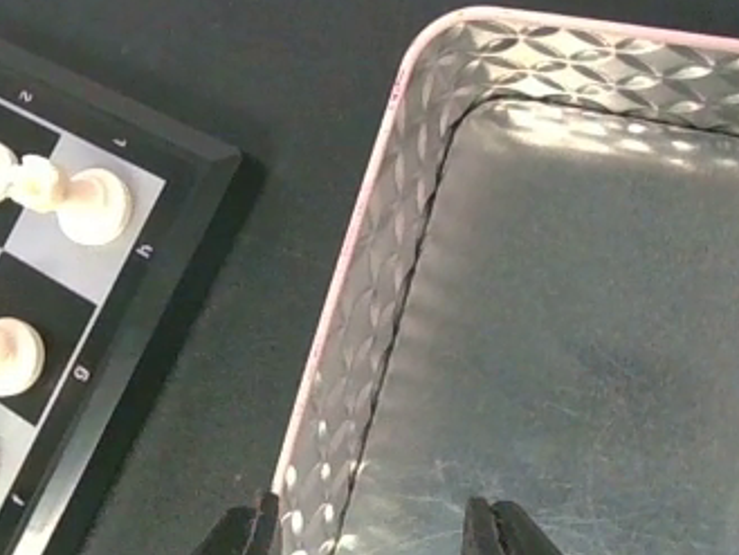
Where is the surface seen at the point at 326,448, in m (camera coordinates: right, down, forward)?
(-0.008, 0.032, 0.168)

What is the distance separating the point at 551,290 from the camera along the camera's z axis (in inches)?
7.36

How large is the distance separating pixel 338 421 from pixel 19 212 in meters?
0.099

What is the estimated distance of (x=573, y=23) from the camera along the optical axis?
5.70 inches

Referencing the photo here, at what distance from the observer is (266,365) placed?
0.205 metres

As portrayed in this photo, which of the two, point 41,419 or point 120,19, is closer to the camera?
point 41,419

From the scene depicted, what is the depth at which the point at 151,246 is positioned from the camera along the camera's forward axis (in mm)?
200

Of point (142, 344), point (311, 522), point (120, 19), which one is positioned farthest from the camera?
point (120, 19)

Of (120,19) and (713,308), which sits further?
(120,19)

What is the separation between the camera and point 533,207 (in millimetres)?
191

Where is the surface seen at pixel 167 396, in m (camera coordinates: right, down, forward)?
(-0.048, 0.028, 0.210)

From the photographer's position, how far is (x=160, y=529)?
20.6 centimetres

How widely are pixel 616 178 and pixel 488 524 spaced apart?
0.119m

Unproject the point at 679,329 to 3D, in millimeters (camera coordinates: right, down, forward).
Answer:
(62, 10, 179)

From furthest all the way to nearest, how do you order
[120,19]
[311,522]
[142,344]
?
[120,19] → [142,344] → [311,522]

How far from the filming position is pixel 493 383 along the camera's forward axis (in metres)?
0.188

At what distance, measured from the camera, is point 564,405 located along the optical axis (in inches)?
7.19

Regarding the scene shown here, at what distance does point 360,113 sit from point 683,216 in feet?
0.251

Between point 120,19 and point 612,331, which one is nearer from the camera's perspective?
point 612,331

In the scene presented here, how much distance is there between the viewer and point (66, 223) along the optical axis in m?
0.199

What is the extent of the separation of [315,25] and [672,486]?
13.2cm

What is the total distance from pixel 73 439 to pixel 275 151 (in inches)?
3.21

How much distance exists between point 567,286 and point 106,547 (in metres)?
0.123
